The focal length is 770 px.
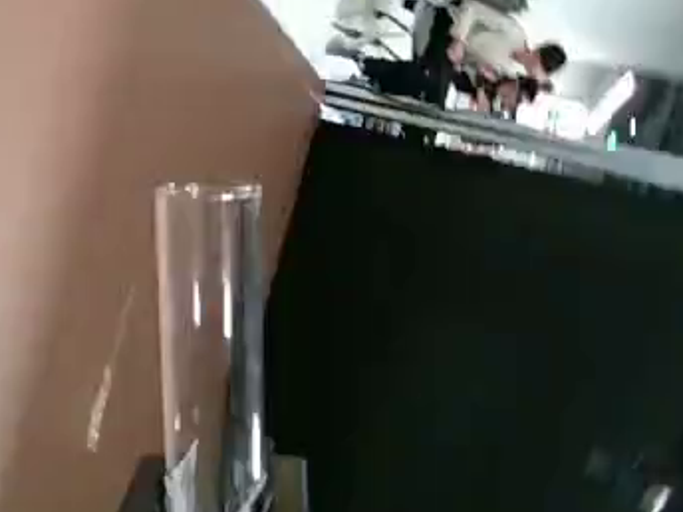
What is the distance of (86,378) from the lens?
771 millimetres

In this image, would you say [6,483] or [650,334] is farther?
[650,334]

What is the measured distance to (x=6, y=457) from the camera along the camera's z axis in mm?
656

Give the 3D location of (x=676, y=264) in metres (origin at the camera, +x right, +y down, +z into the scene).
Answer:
(0.550, 0.015, 1.331)

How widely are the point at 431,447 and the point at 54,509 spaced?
2.506 ft

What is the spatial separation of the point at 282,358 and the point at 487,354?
0.367 metres

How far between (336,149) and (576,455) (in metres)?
0.676

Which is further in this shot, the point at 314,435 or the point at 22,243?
the point at 314,435

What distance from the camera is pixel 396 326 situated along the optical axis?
4.605 feet

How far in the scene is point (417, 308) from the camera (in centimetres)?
139.8

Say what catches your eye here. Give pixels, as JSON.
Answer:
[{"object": "clear glass tube", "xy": [213, 338]}]

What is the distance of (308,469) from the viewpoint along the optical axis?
1415mm

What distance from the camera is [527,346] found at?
1368mm

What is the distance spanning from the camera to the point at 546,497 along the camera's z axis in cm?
135.4

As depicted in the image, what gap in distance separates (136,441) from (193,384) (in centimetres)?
88.1

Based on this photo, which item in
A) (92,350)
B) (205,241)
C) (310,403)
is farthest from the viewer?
(310,403)

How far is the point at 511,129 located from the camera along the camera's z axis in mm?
1345

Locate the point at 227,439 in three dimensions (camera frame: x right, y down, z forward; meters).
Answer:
(-0.020, 0.033, 0.136)
